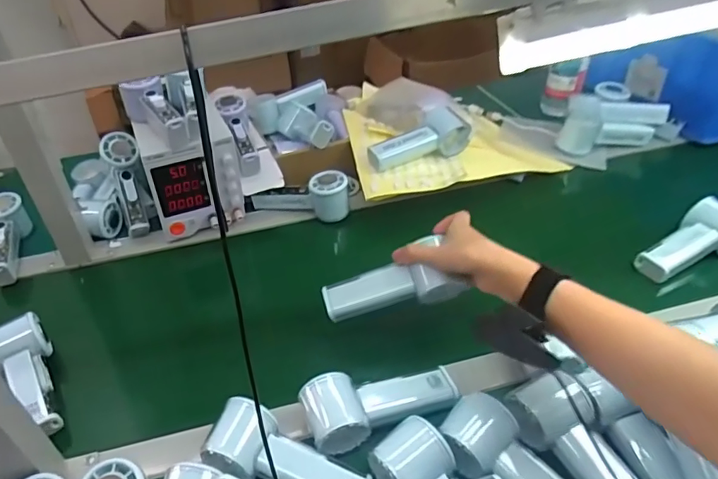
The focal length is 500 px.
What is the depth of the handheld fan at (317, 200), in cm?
75.4
